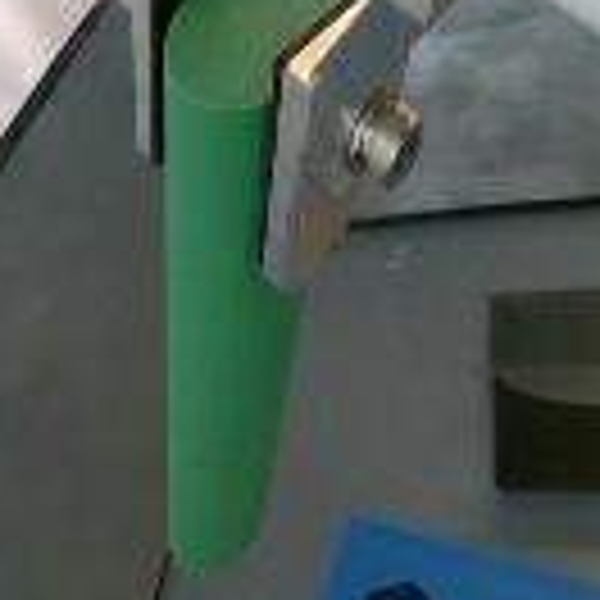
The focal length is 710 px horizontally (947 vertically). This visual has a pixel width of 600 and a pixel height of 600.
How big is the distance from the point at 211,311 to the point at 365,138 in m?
0.049

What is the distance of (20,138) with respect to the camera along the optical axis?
539mm

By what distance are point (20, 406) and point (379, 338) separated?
0.279m

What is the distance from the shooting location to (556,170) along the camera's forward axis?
62.8cm

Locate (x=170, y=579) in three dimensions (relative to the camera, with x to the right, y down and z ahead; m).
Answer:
(-0.087, 0.142, 0.469)

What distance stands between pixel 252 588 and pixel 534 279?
29.0 cm

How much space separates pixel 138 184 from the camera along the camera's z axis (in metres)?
0.604

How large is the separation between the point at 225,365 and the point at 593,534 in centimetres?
35.4

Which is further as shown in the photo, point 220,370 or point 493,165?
point 493,165

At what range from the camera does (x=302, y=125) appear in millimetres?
112

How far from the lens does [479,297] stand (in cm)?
58.6

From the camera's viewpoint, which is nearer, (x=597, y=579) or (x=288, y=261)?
(x=288, y=261)

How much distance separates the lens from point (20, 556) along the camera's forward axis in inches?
15.90

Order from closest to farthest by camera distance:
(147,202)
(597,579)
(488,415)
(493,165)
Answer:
(597,579) < (488,415) < (147,202) < (493,165)

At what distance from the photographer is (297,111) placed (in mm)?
112

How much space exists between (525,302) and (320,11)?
1.374 ft

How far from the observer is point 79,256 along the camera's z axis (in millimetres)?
528

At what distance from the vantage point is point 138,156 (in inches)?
24.31

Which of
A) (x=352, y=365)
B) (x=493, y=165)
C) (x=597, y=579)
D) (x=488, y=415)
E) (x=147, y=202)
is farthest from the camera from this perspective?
(x=493, y=165)

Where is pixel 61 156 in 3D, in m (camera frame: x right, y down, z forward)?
(-0.193, -0.087, 0.557)

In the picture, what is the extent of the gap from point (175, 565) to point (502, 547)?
0.209m

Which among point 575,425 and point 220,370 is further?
point 575,425

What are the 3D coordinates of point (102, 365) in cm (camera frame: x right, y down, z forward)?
(-14.3, 3.6, 50.1)
